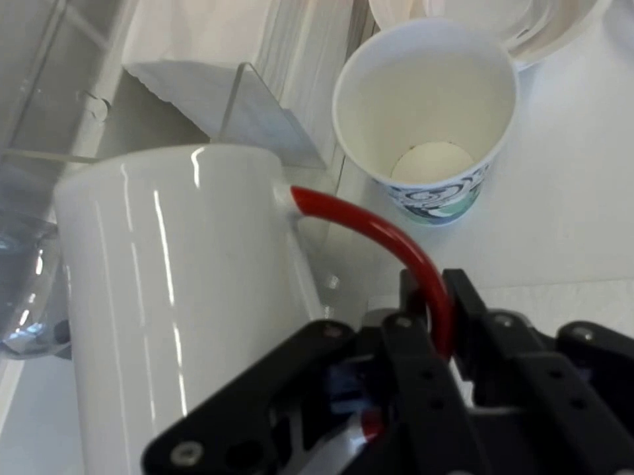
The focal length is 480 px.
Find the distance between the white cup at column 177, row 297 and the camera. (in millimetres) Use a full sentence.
The image puts the white cup at column 177, row 297 at a depth of 129 mm.

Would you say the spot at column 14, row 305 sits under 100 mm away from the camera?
No.

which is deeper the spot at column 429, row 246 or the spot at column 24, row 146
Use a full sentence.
Between the spot at column 429, row 246 and the spot at column 24, row 146, the more distant from the lens is the spot at column 429, row 246.

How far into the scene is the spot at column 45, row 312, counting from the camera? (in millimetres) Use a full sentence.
The spot at column 45, row 312 sits 178 mm from the camera.

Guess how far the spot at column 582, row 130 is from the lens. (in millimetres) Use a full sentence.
The camera sees the spot at column 582, row 130 at a depth of 315 mm.

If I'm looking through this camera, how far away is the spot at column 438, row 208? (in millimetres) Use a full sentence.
The range from the camera to the spot at column 438, row 208 is 274 mm.

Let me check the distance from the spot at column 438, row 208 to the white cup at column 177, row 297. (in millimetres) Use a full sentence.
The distance of the spot at column 438, row 208 from the white cup at column 177, row 297 is about 183 mm.

